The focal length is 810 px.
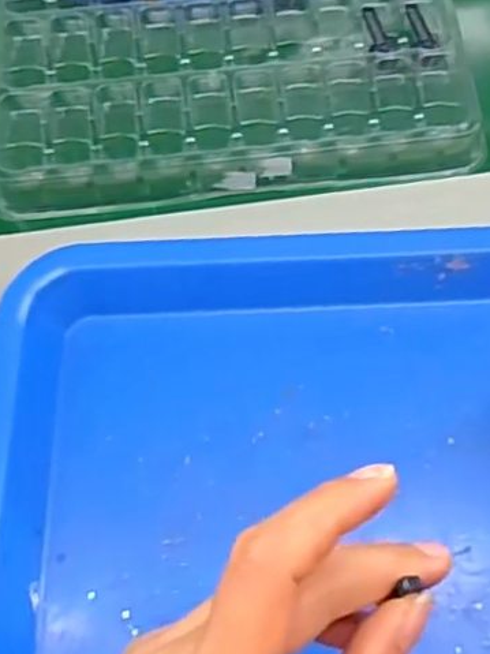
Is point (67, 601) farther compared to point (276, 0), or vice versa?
point (276, 0)

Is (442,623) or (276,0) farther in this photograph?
(276,0)

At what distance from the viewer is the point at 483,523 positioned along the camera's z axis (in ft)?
1.140

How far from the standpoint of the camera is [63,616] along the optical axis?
343 millimetres

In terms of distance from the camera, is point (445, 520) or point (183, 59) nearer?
point (445, 520)

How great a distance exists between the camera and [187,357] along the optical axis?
37.7 centimetres

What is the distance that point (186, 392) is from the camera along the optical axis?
0.374 metres

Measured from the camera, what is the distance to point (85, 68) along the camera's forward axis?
0.428 m

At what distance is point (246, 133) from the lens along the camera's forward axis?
414mm

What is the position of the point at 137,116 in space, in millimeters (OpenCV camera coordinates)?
(-56, -108, 410)

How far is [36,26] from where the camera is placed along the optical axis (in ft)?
1.414

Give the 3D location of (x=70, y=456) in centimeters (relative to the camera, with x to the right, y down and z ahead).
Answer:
(-7.4, 5.3, 36.6)

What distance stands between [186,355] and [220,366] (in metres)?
0.016

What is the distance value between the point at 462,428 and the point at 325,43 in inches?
8.36

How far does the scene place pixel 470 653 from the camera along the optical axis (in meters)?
0.330

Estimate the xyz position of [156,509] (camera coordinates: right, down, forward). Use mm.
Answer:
(-36, 74, 360)

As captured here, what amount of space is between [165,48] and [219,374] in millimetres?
182

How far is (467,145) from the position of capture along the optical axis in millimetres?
408

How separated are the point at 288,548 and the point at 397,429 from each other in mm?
164

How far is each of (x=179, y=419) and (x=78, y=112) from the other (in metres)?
0.167

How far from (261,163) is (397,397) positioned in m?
0.132
